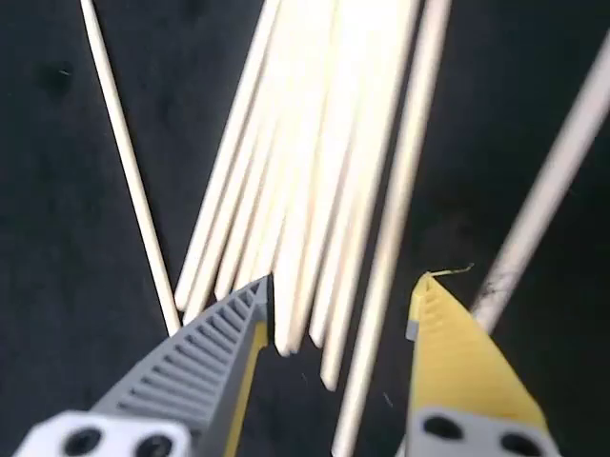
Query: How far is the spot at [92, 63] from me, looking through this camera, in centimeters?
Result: About 18.4cm.
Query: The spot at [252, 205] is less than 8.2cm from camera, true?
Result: No.
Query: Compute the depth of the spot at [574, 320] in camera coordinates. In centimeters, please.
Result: Its depth is about 17.1cm.
